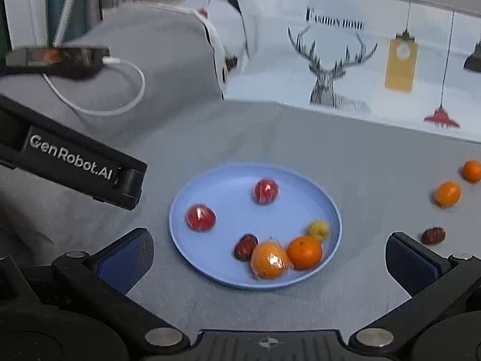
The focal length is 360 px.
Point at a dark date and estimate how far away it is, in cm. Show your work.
Location: (246, 246)
Edges: (238, 260), (251, 233)
Size in the image = sqrt((251 - 238)^2 + (260 - 233)^2) = 30 px
Actual size ≈ 3.2 cm
Depth = focal length * actual size / size in the image = 360 * 3.2 / 30 = 38.4 cm
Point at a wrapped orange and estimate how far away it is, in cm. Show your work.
Location: (269, 260)
Edges: (259, 244), (278, 277)
Size in the image = sqrt((278 - 259)^2 + (277 - 244)^2) = 38 px
Actual size ≈ 3.9 cm
Depth = focal length * actual size / size in the image = 360 * 3.9 / 38 = 36.9 cm
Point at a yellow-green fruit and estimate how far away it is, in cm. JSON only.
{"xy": [318, 229], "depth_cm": 40.5}
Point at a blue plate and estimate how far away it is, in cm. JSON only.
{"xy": [221, 202], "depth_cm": 45.0}
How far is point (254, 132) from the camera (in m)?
0.605
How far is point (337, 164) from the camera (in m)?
0.548
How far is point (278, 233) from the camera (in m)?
0.413
